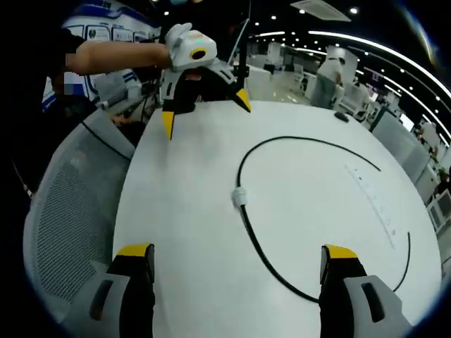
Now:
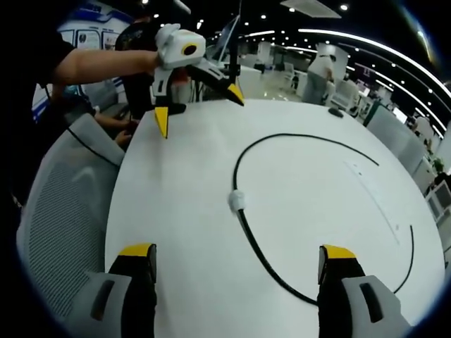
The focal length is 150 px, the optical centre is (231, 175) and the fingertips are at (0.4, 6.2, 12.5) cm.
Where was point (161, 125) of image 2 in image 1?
[166, 129]
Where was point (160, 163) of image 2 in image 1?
[167, 161]
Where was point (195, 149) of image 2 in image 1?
[202, 148]
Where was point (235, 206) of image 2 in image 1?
[237, 202]
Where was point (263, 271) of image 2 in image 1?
[262, 267]
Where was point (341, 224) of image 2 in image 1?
[338, 226]
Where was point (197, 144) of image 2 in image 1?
[204, 143]
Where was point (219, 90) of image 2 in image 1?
[228, 94]
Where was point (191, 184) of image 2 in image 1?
[197, 181]
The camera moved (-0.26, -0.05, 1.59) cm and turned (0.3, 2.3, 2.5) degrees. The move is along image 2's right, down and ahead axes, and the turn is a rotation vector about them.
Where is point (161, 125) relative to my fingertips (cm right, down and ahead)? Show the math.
Same point in image 1: (166, 129)
Lens distortion: too large to triangulate
Depth ≈ 19.4 cm
Right of the camera ≈ -10.3 cm
Down from the camera ≈ -7.3 cm
From the fingertips = (right, down, depth) - fingertips = (-10.3, -7.3, 19.4) - (0.4, 6.2, 12.5) = (-10.7, -13.5, 6.9) cm
Between the fingers? no
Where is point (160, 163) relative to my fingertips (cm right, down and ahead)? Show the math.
Same point in image 1: (167, 161)
Lens distortion: small
Corrected for the turn = (167, 161) rotated by (-0.3, -2.3, -2.5) degrees = (159, 165)
Shift in y = 165 - 163 = 2 px, too small to triangulate
Depth ≈ 29.2 cm
Right of the camera ≈ -15.1 cm
Down from the camera ≈ -2.6 cm
From the fingertips = (right, down, depth) - fingertips = (-15.1, -2.6, 29.2) - (0.4, 6.2, 12.5) = (-15.5, -8.8, 16.7) cm
Between the fingers? no
